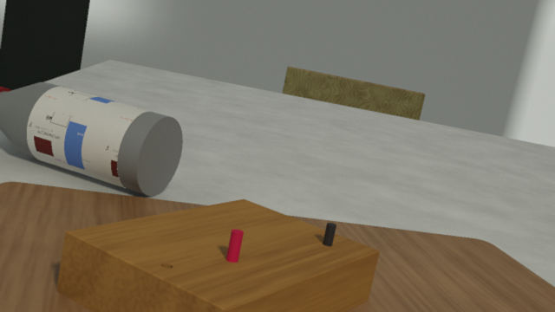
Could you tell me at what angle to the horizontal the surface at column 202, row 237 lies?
0°
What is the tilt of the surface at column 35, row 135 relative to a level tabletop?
81°
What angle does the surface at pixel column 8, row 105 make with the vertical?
21°
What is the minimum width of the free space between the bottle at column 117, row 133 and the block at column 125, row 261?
8.1 cm
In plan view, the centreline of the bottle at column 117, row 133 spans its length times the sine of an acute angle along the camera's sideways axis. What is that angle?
69°
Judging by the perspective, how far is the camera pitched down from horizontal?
11°
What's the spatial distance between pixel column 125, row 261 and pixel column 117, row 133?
18.4 cm
